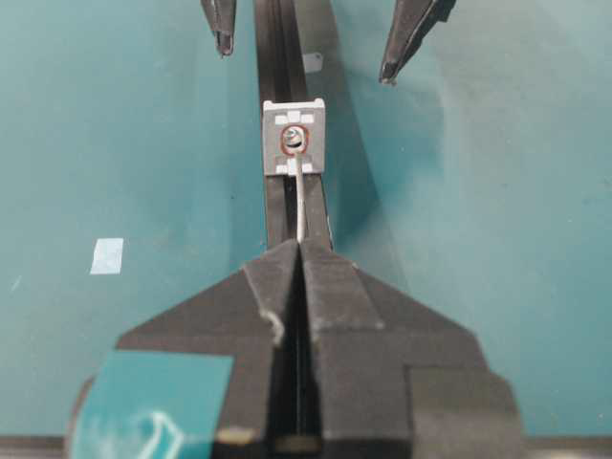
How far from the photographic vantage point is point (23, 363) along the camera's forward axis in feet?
0.639

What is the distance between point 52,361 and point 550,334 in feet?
0.525

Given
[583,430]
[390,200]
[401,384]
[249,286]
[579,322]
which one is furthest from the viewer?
[390,200]

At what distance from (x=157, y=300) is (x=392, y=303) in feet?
0.434

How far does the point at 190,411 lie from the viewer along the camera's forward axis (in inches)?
2.61

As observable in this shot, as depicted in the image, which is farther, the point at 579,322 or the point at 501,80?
the point at 501,80

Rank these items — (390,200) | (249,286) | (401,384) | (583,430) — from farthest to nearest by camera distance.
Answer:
(390,200) > (583,430) > (249,286) > (401,384)

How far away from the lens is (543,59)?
31.4 centimetres

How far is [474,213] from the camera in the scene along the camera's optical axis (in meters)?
0.240

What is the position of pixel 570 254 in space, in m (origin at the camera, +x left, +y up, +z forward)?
(-0.097, -0.006, 0.226)

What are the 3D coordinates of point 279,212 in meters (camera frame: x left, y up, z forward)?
(0.007, 0.008, 0.188)

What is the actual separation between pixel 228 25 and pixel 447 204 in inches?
4.18

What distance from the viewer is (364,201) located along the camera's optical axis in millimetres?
245

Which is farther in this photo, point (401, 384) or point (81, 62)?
point (81, 62)

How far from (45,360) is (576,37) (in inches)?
11.76

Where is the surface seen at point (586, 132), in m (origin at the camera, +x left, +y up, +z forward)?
(-0.125, 0.047, 0.274)

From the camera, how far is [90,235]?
0.231 meters

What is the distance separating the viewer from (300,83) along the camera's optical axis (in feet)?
0.760

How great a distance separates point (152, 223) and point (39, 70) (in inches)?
4.95

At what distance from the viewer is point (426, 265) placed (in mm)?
223

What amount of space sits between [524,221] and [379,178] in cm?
5.9

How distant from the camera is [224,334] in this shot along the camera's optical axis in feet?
0.263

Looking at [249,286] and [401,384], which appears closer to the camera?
[401,384]
